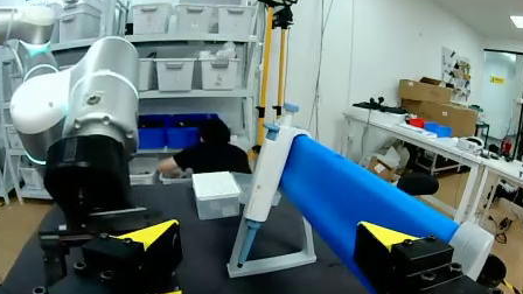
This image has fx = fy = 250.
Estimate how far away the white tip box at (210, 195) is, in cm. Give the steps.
Physical size ≈ 10.3 cm
Edge pixels: (195, 197), (239, 193)
Size in pixels = √((239 - 195)² + (197 - 193)²) = 44 px
Distance = focal length · physical size / size in pixels = 250 · 10.3 / 44 = 58.5 cm
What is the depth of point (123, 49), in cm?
29.8
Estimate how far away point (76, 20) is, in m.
1.26
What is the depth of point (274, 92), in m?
2.45
